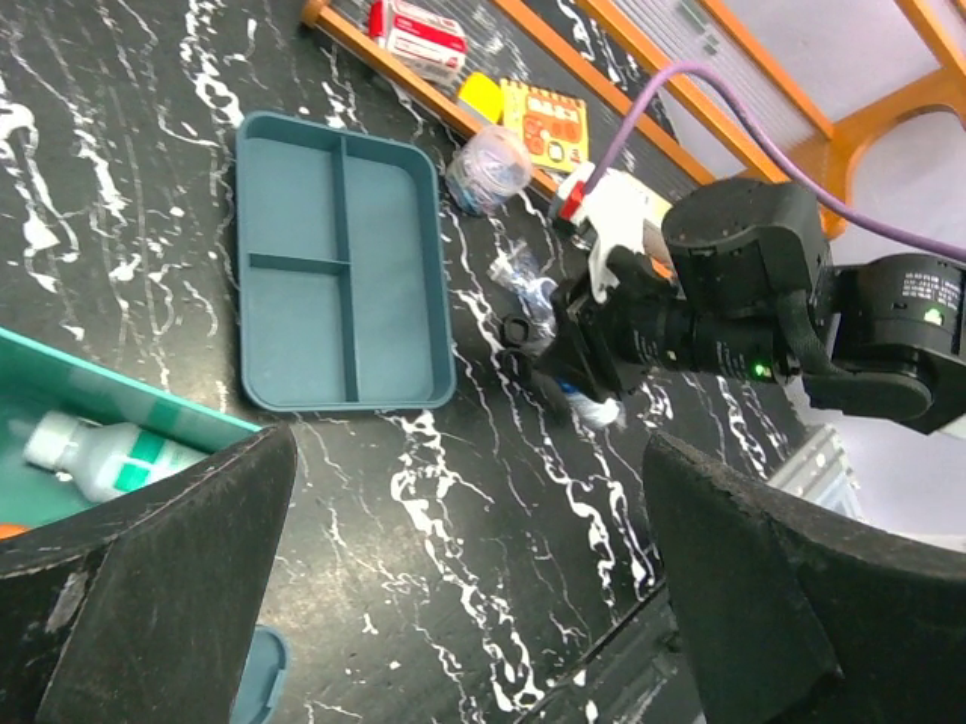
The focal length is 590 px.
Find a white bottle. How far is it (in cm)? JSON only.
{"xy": [112, 460], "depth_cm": 30.9}
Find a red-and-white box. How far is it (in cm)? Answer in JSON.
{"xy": [427, 41], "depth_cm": 50.1}
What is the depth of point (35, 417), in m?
0.329
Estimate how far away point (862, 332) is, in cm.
29.7
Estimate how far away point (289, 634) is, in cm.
38.0
